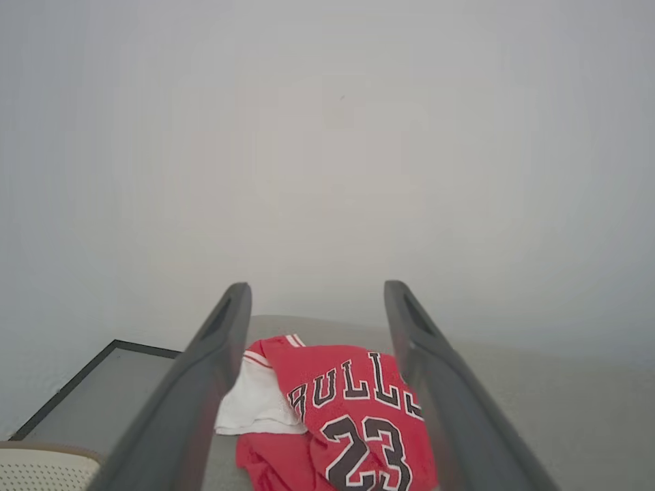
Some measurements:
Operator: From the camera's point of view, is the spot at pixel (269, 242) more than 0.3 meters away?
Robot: yes
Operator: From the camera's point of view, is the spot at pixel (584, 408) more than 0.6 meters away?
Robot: no
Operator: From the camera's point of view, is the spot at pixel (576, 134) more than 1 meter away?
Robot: no
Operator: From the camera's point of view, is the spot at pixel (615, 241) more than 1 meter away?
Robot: no
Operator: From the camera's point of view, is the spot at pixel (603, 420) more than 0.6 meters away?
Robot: no
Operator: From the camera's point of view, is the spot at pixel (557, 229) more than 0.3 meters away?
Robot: yes
